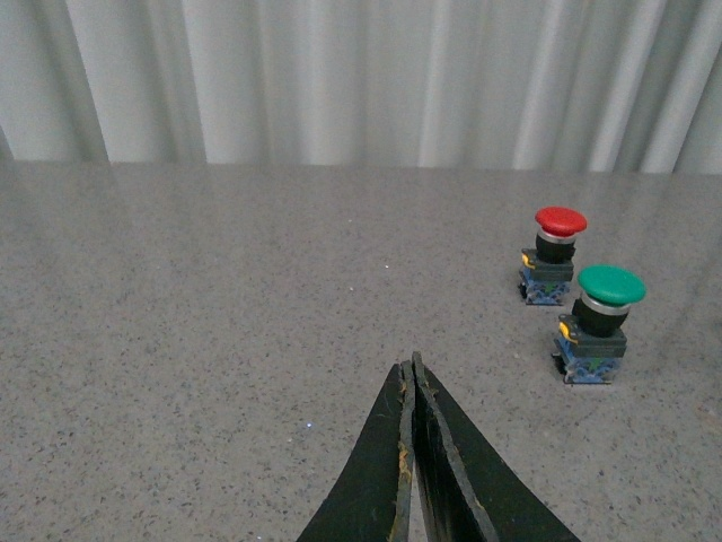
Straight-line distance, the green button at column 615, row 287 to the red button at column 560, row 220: 3.4 inches.
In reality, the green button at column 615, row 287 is 1.4 inches wide.
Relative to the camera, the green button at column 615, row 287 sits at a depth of 10.7 inches.
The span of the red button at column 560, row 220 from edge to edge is 1.4 inches.
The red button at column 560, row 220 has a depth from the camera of 13.5 inches.
